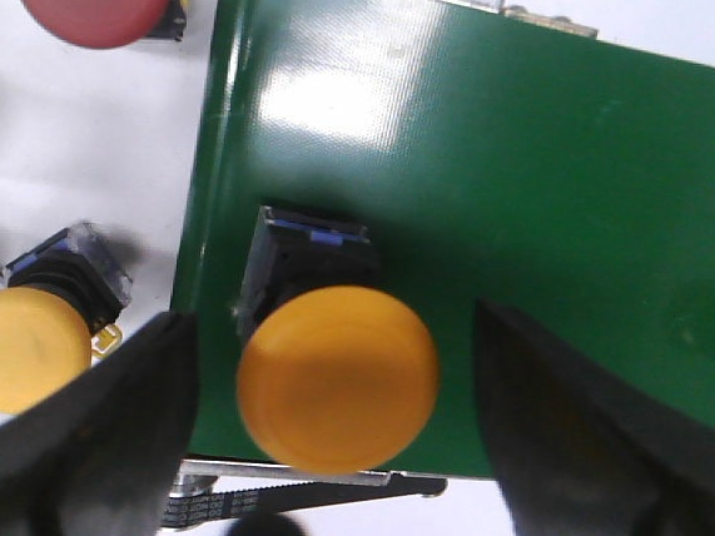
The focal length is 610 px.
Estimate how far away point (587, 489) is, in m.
0.08
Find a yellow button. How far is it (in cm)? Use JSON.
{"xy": [339, 367], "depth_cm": 12.2}
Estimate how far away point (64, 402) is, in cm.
8.1
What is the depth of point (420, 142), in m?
0.18
